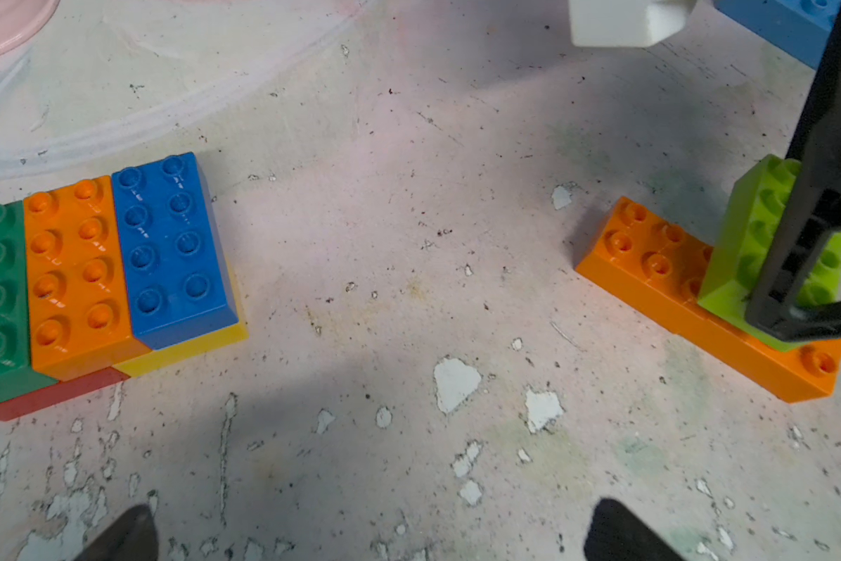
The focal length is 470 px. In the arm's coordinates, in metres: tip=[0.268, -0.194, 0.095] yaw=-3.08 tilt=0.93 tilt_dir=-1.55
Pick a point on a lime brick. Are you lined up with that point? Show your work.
Lime brick: pixel (761, 193)
Where the gripper would land if it went straight down: (360, 499)
Gap right in the image ≈ 0.140 m
Gap up in the image ≈ 0.091 m
Image right, in the arm's axes = (cos(yaw), sin(yaw)) = (cos(-3.08), sin(-3.08)) = (-0.998, -0.062)
Image up, in the arm's axes = (-sin(yaw), cos(yaw)) = (0.062, -0.998)
Move = gap right · image right + gap up · image up = 0.140 · (-0.998, -0.062) + 0.091 · (0.062, -0.998) = (-0.134, -0.099) m
Target = tip + move = (0.268, -0.194) + (-0.134, -0.099) = (0.134, -0.293) m
Distance to move = √((-0.134)² + (-0.099)²) = 0.167 m
Lined up (within 0.02 m)? 0.167 ≥ 0.02, so no
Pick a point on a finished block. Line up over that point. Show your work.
Finished block: pixel (184, 305)
Where the gripper would land if it went straight down: (360, 499)
Gap right in the image ≈ -0.062 m
Gap up in the image ≈ 0.056 m
Image right, in the arm's axes = (cos(yaw), sin(yaw)) = (cos(-3.08), sin(-3.08)) = (-0.998, -0.062)
Image up, in the arm's axes = (-sin(yaw), cos(yaw)) = (0.062, -0.998)
Move = gap right · image right + gap up · image up = -0.062 · (-0.998, -0.062) + 0.056 · (0.062, -0.998) = (0.065, -0.052) m
Target = tip + move = (0.268, -0.194) + (0.065, -0.052) = (0.333, -0.246) m
Distance to move = √(0.065² + (-0.052)²) = 0.083 m
Already lined up (within 0.02 m)? 0.083 ≥ 0.02, so no
